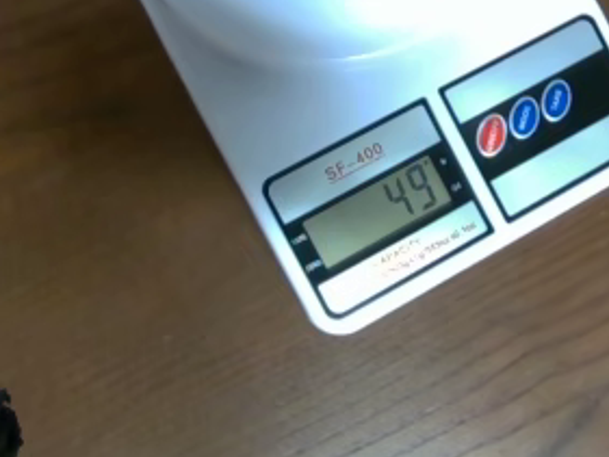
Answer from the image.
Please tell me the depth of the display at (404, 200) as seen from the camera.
25.4 centimeters
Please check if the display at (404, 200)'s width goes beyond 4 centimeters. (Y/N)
N
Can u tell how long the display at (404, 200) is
5.1 centimeters
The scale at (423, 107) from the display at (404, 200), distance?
3.5 centimeters
